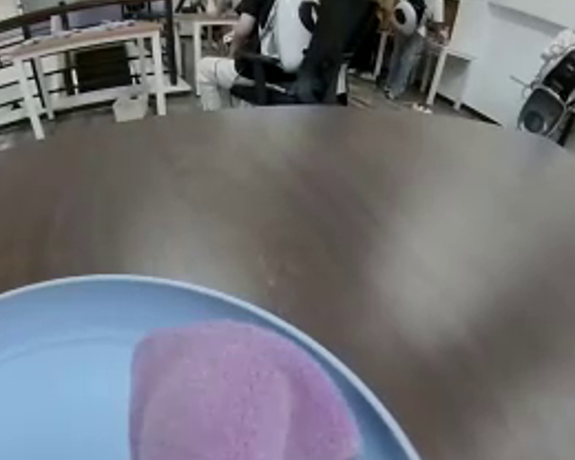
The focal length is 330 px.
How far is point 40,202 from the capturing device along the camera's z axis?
254mm

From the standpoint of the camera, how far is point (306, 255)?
22.8cm

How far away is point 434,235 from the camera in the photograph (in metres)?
0.28

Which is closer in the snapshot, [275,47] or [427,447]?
[427,447]

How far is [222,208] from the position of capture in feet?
0.86

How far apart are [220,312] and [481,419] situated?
0.14 meters

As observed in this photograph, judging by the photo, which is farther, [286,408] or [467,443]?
[467,443]

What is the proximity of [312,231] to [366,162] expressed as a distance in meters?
0.16

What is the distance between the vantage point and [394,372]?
16.1 centimetres

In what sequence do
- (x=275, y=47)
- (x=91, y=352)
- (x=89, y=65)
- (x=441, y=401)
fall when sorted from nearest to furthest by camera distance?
(x=91, y=352), (x=441, y=401), (x=275, y=47), (x=89, y=65)

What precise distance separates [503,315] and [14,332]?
28.9 cm

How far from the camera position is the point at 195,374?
0.295 ft

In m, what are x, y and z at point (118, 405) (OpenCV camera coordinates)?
(-0.068, 0.069, 0.111)

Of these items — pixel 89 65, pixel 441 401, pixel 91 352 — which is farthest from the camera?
pixel 89 65

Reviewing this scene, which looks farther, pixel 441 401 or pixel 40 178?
pixel 40 178

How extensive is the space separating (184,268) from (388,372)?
0.427 feet

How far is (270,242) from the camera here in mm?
234

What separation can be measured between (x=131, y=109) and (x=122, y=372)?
323.0 centimetres

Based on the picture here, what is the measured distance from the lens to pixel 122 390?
0.382ft

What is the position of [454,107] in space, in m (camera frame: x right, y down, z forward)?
(2.476, -1.896, 5.207)

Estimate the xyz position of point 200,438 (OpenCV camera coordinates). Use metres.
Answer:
(-0.022, 0.055, 0.075)

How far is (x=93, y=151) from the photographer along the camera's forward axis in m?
0.34

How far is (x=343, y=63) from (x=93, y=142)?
1.79 m
